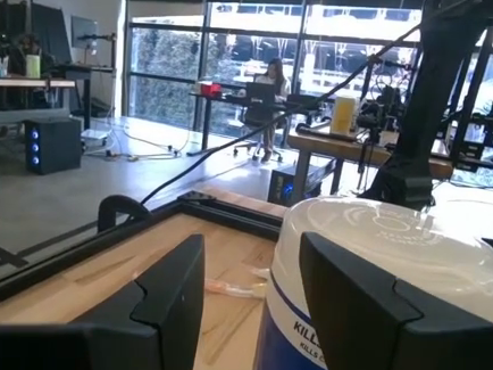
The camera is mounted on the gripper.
how much to nudge the hand left or right for the white cap near (428, 253)
Roughly is fine. Tell me briefly.
=> 79 millimeters right, roughly.
Question for the scene: gripper goes 90 millimeters ahead in its facing direction — is the white cap near (428, 253) still beyond it? (yes/no)
=> no
